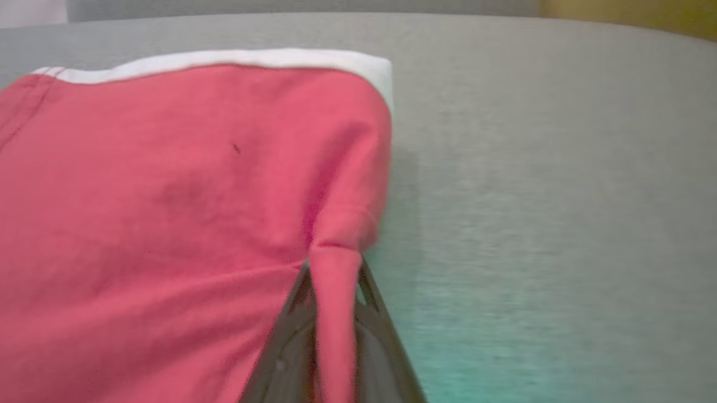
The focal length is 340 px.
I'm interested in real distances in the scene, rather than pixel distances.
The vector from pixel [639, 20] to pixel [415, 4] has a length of 9 inches.
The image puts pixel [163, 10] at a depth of 14 inches.
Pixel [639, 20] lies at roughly 15 inches from the camera.
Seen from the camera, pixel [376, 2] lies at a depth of 15 inches.
